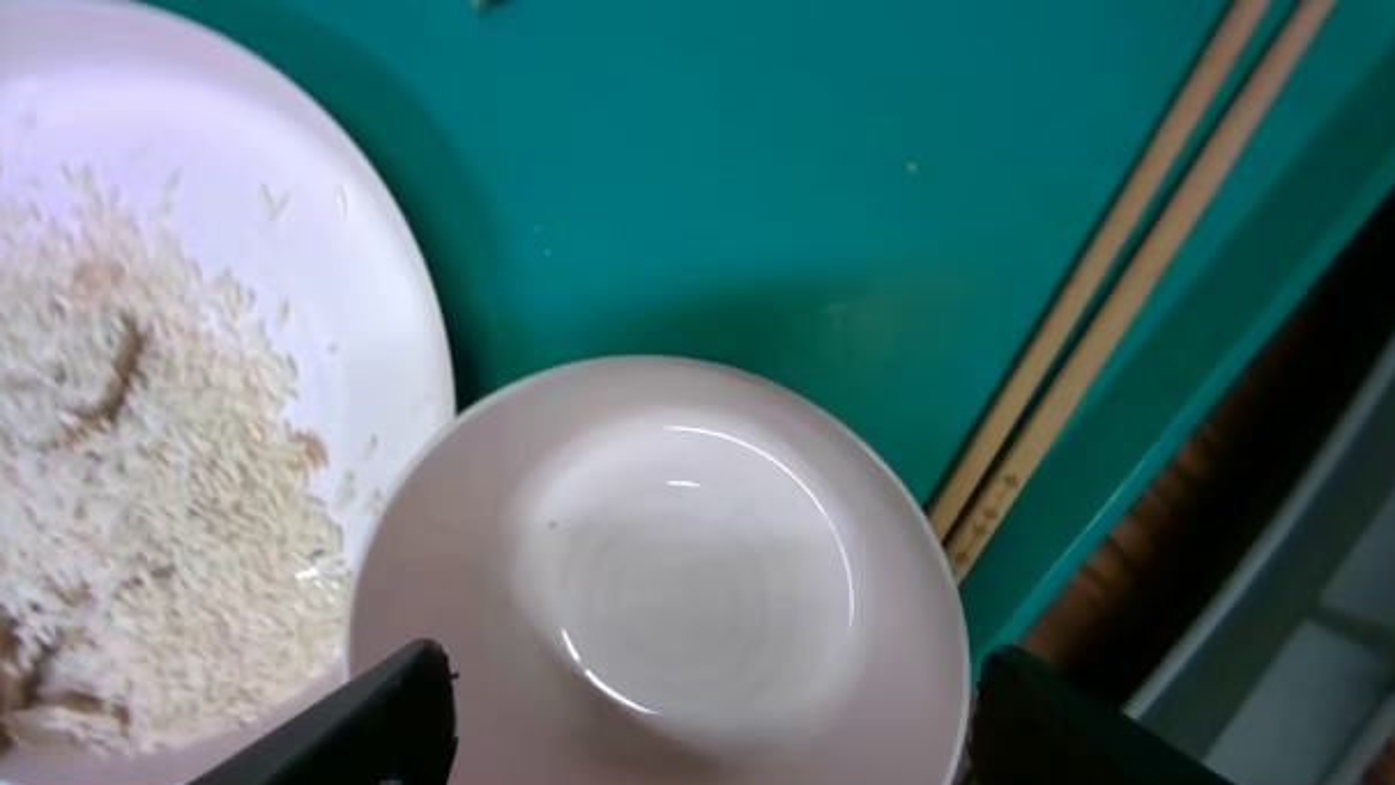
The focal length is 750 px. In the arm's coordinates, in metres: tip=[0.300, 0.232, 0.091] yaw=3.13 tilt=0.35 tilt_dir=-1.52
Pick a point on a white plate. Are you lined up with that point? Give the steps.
White plate: at (127, 95)
Going straight down, the gripper lands at: (720, 529)
Offset right in the picture ≈ -0.140 m
Offset up in the picture ≈ 0.101 m
Picture right, in the arm's axes = (cos(yaw), sin(yaw)) = (cos(3.13), sin(3.13)) = (-1.000, 0.012)
Picture up, in the arm's axes = (-sin(yaw), cos(yaw)) = (-0.012, -1.000)
Move = offset right × picture right + offset up × picture up = -0.140 × (-1.000, 0.012) + 0.101 × (-0.012, -1.000) = (0.139, -0.103) m
New position = tip + move = (0.300, 0.232) + (0.139, -0.103) = (0.439, 0.129) m
Length of the move = √(0.139² + (-0.103)²) = 0.173 m
Lined up (within 0.02 m)? 0.173 ≥ 0.02, so no
